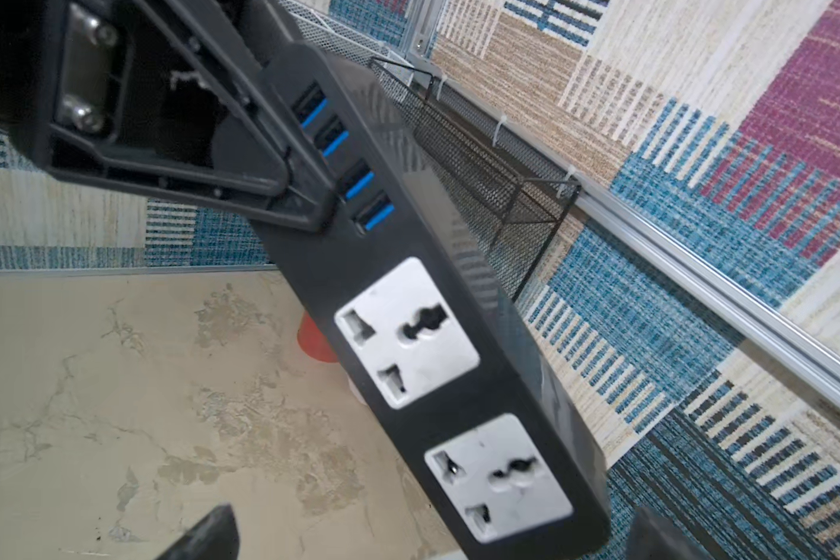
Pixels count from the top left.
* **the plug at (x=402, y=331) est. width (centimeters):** 3.2
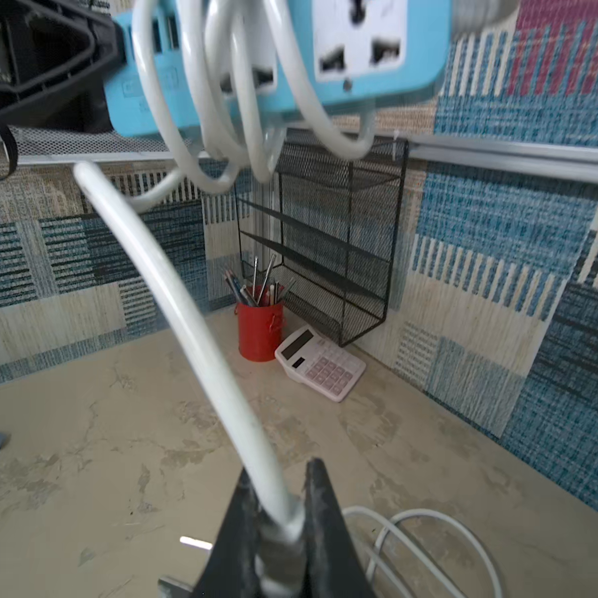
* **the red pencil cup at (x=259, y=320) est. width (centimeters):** 8.3
